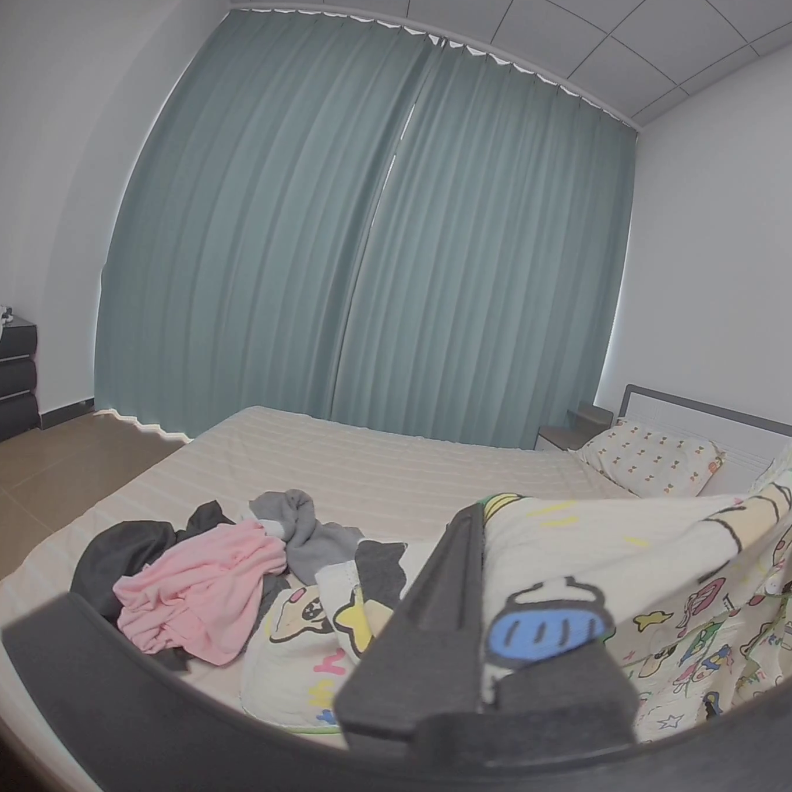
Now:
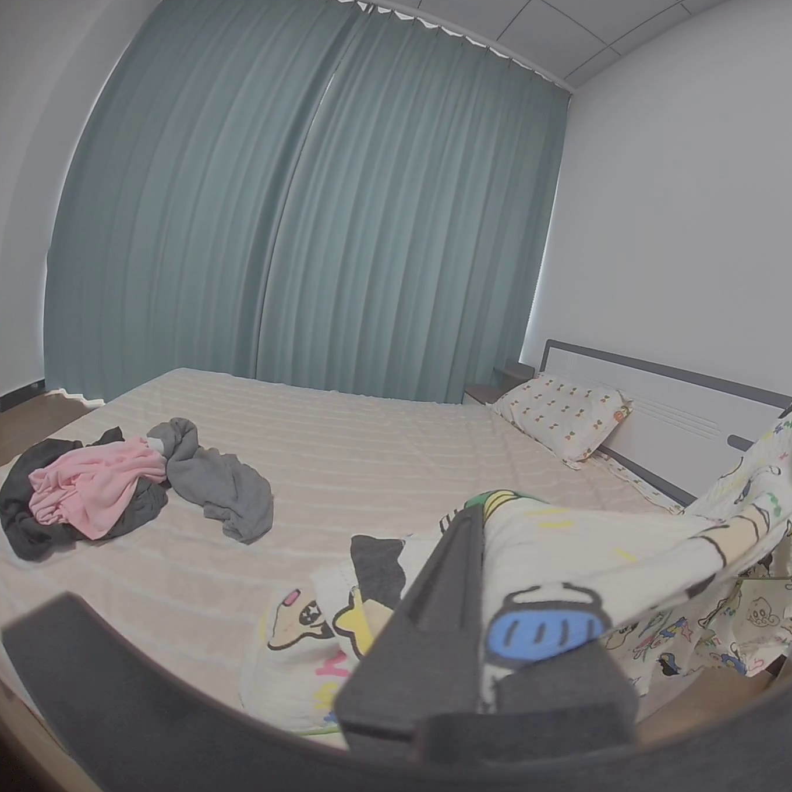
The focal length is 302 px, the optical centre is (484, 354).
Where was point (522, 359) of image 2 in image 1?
[596, 402]
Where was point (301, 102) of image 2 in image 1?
[381, 136]
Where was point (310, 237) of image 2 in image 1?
[393, 276]
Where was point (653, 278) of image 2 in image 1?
[744, 328]
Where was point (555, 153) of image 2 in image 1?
[626, 193]
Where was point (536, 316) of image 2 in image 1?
[611, 359]
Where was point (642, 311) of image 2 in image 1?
[733, 361]
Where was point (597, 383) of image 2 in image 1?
[686, 432]
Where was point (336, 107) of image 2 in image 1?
[416, 142]
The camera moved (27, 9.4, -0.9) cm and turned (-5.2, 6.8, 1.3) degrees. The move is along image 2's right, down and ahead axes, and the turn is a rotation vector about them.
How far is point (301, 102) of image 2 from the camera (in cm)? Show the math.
Same point in image 1: (381, 136)
Lens distortion: too large to triangulate
Estimated depth ≈ 124.4 cm
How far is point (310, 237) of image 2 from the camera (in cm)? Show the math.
Same point in image 1: (393, 276)
Lens distortion: too large to triangulate
Estimated depth ≈ 145.5 cm
